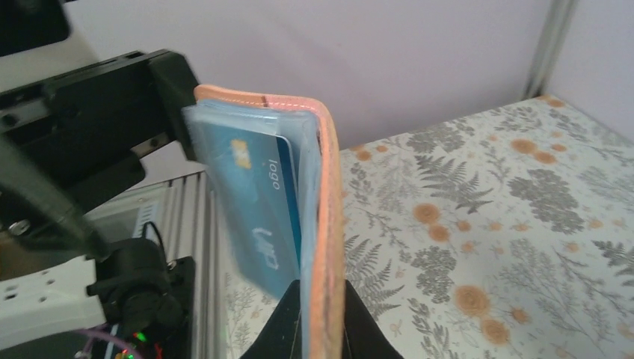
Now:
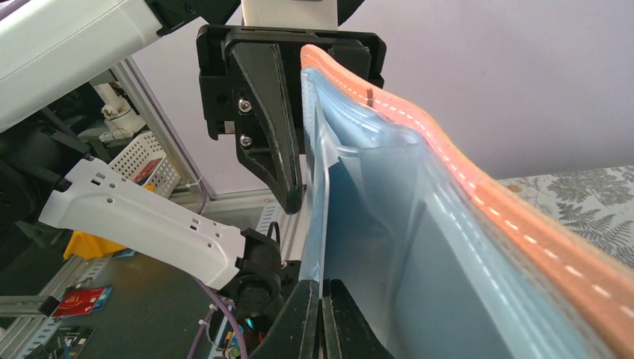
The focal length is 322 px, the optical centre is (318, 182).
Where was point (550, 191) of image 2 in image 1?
[409, 147]
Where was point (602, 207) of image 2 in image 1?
[446, 154]
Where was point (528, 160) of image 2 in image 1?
[389, 122]
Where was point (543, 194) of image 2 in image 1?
[404, 150]
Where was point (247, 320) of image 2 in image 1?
[138, 334]
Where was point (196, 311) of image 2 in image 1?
[70, 344]
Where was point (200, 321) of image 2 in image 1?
[78, 353]
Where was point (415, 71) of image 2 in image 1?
[277, 45]
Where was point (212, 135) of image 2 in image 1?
moved
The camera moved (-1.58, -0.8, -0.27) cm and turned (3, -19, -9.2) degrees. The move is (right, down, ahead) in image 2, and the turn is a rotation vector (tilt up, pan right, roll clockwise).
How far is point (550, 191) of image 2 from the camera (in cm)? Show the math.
Match in image 1: (409, 147)
Lens distortion: small
With the camera's turn undone = (409, 147) rotated by (-3, 19, 9.2) degrees = (545, 187)
Shift in x = 545 - 550 = -5 px, too small to triangulate
Depth ~ 53.1 cm
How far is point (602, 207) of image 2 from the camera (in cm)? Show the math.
Match in image 1: (446, 154)
Lens distortion: small
With the camera's turn undone = (446, 154) rotated by (-3, 19, 9.2) degrees = (596, 202)
Shift in x = 596 - 602 = -6 px, too small to triangulate
Depth ~ 48.3 cm
